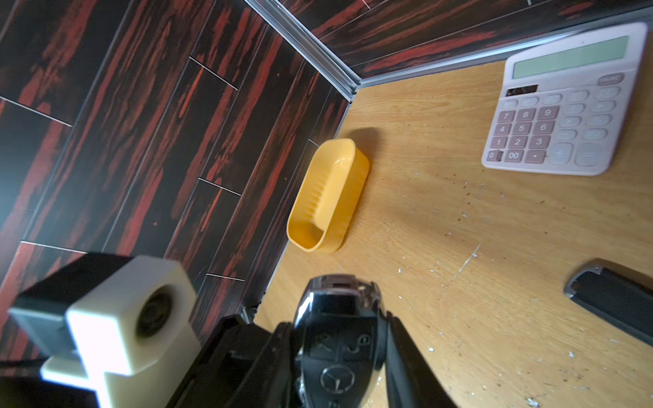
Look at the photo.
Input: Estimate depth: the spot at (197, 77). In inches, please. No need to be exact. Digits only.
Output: 20
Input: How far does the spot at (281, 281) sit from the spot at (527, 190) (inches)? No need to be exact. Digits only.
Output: 22
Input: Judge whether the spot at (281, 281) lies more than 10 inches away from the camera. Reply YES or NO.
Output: YES
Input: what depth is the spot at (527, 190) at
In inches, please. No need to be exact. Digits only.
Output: 11
